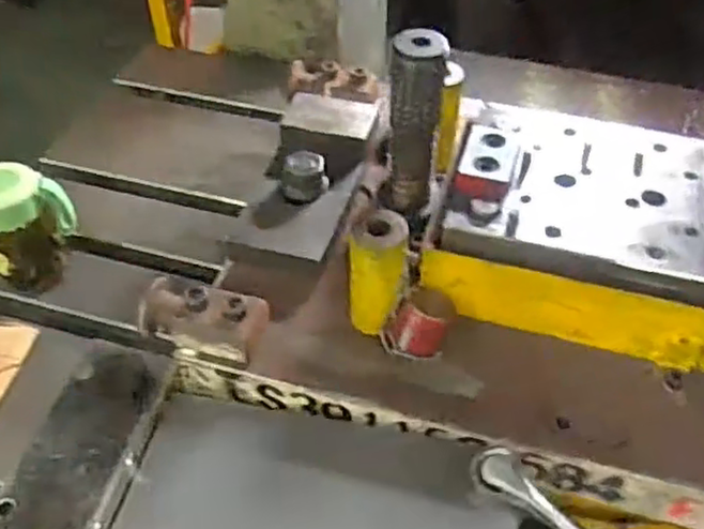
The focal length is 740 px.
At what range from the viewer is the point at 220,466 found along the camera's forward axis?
0.52m

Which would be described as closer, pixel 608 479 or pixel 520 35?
pixel 608 479

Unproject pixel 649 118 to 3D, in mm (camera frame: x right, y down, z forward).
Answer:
(545, -267, 1360)

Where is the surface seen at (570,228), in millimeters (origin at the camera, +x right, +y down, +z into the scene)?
(156, -26, 529)

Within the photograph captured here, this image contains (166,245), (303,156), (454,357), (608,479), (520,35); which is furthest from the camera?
(520,35)

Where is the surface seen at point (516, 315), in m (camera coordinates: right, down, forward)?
(0.125, 0.039, 0.568)

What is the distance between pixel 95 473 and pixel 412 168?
0.32m

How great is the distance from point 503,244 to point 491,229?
0.01 meters

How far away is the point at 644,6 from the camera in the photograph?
165.7cm

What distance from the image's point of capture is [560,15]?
6.095ft

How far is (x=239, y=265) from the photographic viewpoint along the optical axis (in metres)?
0.62

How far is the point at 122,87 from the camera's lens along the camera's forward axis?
42.99 inches

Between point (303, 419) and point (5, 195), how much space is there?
1.234 ft

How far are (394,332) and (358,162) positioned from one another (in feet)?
0.61

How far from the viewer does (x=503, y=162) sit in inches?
22.05

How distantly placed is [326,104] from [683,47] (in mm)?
1232

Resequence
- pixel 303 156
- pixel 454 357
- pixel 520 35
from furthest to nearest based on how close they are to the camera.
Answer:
pixel 520 35 → pixel 303 156 → pixel 454 357

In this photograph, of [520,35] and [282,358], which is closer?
[282,358]

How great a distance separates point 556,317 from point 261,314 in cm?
22.3

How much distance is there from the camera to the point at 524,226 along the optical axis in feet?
1.73

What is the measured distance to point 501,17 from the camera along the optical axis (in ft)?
6.55

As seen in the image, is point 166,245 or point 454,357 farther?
point 166,245

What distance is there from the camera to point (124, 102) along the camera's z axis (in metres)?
1.05
